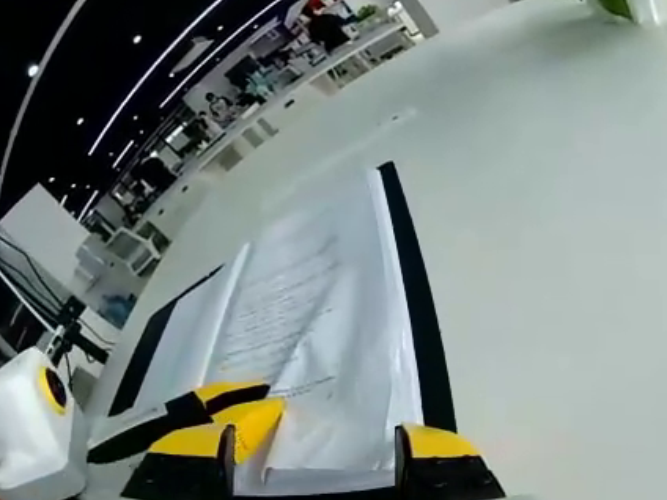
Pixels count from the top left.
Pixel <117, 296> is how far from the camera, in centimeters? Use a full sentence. The camera depth at pixel <117, 296> is 338.3 centimetres.
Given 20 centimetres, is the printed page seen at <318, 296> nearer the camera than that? No
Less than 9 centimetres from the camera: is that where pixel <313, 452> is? No
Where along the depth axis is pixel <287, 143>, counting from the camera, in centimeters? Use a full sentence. Pixel <287, 143> has a depth from the camera of 81.0 centimetres.
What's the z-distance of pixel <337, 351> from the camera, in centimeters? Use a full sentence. Pixel <337, 351> appears at a camera distance of 19.1 centimetres.
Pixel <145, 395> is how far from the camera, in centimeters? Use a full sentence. Measured from the camera, pixel <145, 395> is 33.1 centimetres away.
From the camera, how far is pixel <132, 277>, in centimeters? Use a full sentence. Measured from the camera, pixel <132, 277> is 314.0 centimetres away.
